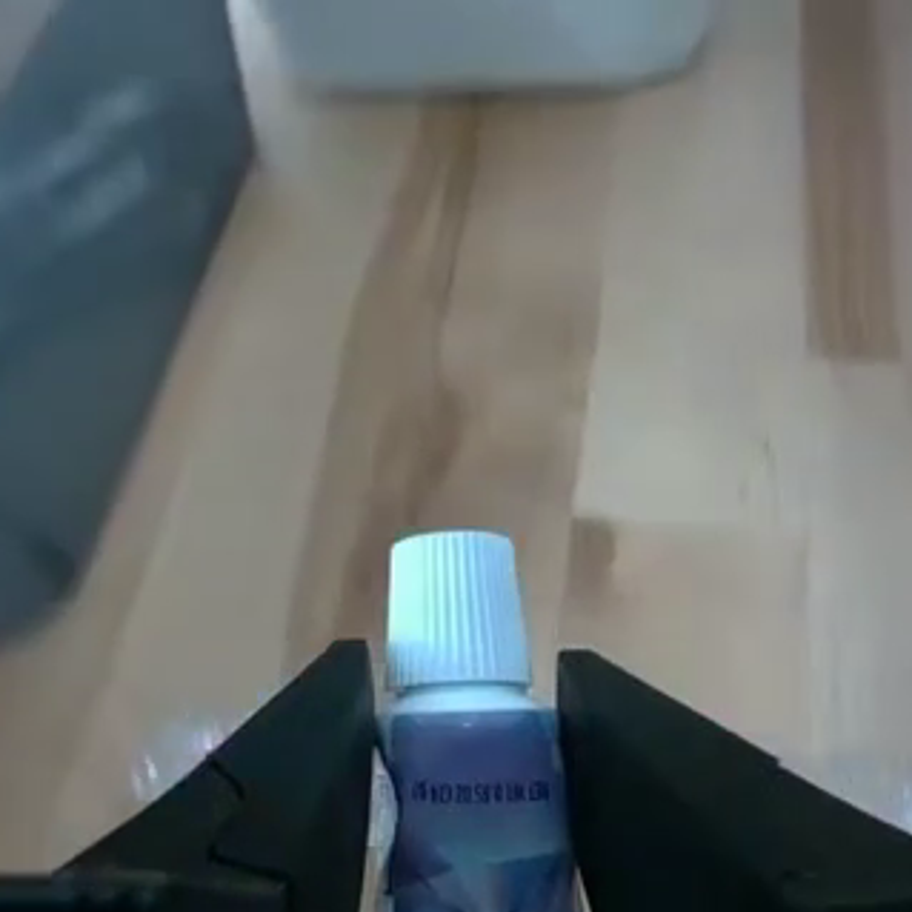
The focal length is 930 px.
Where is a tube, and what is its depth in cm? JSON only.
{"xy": [470, 856], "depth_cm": 8.8}
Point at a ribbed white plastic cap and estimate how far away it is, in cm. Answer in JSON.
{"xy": [456, 607], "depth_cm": 10.2}
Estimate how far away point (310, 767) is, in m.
0.074
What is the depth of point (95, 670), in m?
0.187
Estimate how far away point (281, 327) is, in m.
0.228
